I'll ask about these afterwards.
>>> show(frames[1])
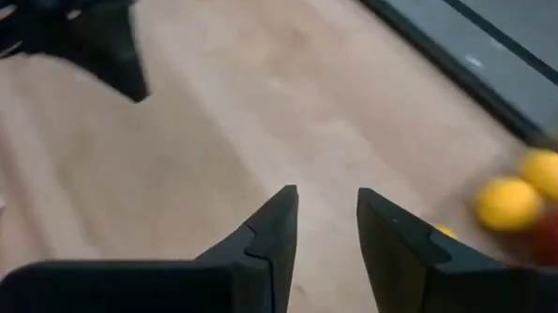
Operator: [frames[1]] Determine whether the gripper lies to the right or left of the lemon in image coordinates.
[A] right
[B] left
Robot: [B] left
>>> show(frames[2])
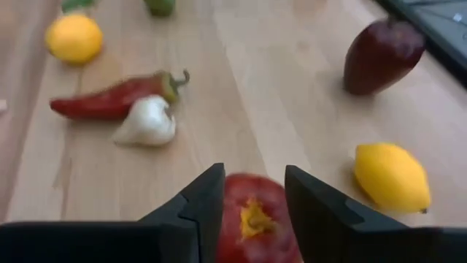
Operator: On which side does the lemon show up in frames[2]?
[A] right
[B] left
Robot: [A] right
